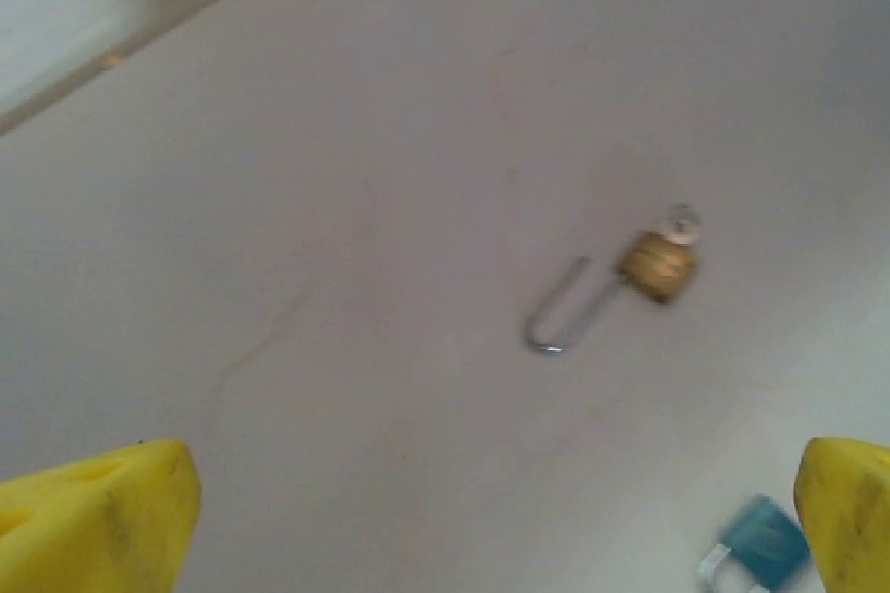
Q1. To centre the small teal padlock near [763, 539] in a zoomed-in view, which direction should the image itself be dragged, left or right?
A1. left

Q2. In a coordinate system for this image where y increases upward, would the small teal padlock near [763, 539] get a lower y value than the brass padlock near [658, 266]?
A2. yes

